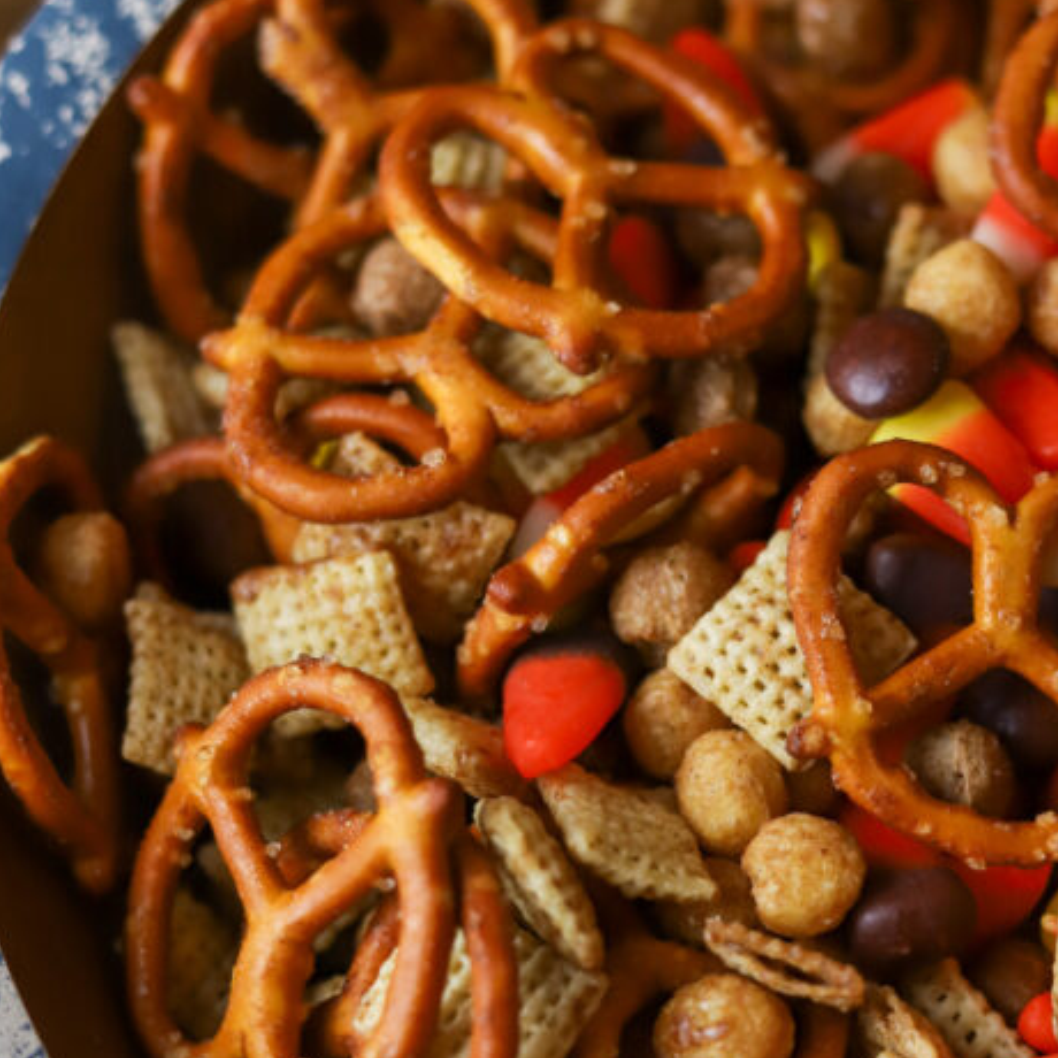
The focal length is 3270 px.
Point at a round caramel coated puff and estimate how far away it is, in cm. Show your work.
Position in the image: (723, 1038)
Opposite edges: (654, 1052), (794, 1026)
Size in the image = √((794 − 654)² + (1052 − 1026)²) = 142 px
True size ≈ 1.3 cm
Distance = focal length × true size / size in the image = 3270 × 1.3 / 142 = 29.9 cm
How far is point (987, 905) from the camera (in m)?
0.325
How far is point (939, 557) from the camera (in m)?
0.326
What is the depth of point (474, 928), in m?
0.296
